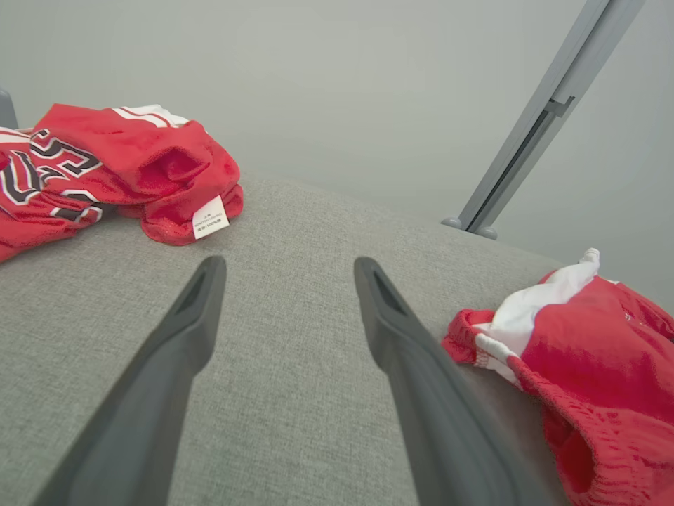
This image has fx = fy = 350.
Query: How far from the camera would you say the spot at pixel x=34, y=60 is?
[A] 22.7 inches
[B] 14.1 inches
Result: [A]
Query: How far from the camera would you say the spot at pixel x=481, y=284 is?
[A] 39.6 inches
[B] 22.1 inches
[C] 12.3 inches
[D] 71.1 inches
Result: [C]
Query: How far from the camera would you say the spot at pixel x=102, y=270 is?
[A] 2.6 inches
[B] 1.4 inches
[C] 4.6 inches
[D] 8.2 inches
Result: [D]
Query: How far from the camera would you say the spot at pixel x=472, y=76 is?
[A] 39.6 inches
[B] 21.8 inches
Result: [B]
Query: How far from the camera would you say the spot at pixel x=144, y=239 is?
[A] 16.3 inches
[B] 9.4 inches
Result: [B]
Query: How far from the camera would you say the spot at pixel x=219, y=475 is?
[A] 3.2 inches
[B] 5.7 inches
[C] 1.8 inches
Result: [B]
